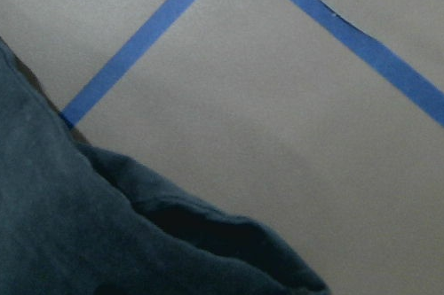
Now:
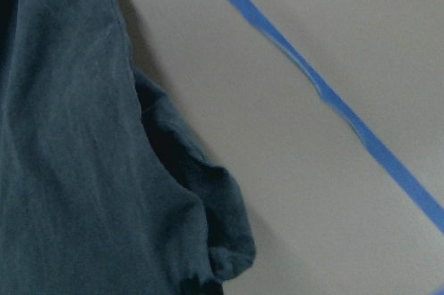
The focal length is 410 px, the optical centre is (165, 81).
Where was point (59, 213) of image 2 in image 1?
out of view
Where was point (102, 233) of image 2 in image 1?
out of view
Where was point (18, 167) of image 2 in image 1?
out of view
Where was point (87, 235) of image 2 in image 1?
out of view
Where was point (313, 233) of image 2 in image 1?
out of view
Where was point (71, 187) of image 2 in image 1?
out of view
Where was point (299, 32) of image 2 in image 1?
out of view
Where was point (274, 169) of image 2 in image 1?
out of view
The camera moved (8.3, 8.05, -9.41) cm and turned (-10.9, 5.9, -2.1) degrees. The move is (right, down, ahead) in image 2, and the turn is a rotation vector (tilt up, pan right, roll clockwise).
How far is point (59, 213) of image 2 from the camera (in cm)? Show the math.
Same point in image 1: out of view, so can't triangulate
Depth ~ 23.6 cm
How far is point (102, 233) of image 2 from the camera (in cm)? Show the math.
Same point in image 1: out of view, so can't triangulate
Depth ~ 23.1 cm
